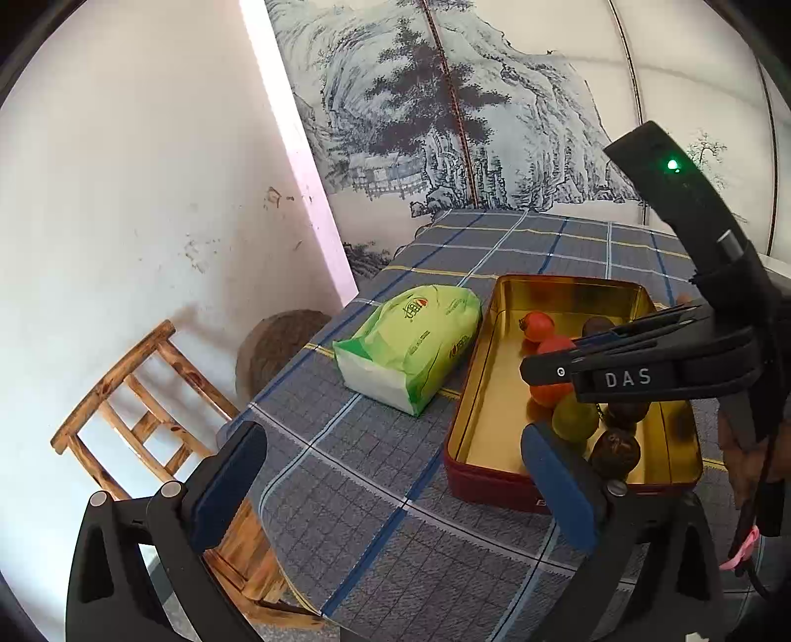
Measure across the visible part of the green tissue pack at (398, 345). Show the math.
Real span ≈ 13.2 cm
Endpoints: (366, 395), (439, 285)
Span in the image = √((439 - 366)² + (395 - 285)²) = 132 px
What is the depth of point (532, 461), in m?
0.095
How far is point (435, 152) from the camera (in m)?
0.720
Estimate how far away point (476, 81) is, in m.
0.543
